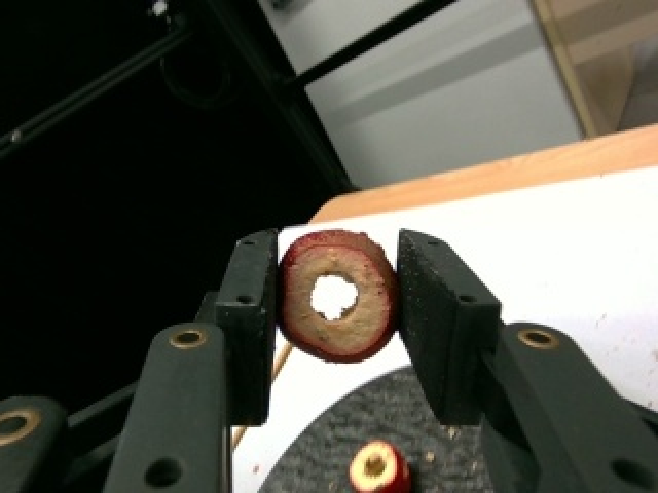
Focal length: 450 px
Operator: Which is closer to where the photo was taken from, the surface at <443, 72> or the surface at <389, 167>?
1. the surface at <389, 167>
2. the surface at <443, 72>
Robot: 2
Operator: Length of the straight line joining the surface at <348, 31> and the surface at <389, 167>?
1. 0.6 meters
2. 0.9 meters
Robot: 1
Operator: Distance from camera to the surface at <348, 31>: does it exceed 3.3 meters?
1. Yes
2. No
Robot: 2
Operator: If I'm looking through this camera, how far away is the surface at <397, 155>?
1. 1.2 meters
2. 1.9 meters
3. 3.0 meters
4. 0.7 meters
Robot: 2
